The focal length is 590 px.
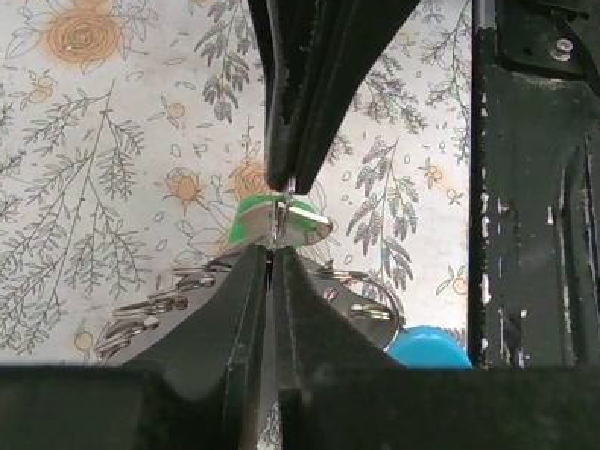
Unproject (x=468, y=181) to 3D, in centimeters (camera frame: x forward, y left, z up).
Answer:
(32.7, -9.2, 2.4)

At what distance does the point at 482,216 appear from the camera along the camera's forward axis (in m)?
0.318

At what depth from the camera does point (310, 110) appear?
134 millimetres

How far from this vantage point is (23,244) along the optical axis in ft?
0.925

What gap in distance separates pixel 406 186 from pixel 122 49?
180mm

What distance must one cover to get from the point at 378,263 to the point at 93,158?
0.516 feet

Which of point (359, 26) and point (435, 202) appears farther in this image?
point (435, 202)

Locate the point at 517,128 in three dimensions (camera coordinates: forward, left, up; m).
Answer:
(0.343, -0.126, 0.056)

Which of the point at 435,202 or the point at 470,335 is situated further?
the point at 435,202

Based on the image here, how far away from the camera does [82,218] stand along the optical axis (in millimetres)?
290

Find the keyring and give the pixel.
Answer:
(158, 304)

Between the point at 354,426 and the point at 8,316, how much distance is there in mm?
272

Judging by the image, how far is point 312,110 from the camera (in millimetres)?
134

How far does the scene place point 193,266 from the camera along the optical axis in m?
0.288

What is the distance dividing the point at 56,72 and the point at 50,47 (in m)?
0.018

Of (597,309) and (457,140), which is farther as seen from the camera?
(457,140)

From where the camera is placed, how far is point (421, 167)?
326 mm

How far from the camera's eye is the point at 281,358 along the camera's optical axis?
0.275ft

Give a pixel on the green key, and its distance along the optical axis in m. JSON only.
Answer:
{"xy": [281, 224], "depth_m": 0.155}
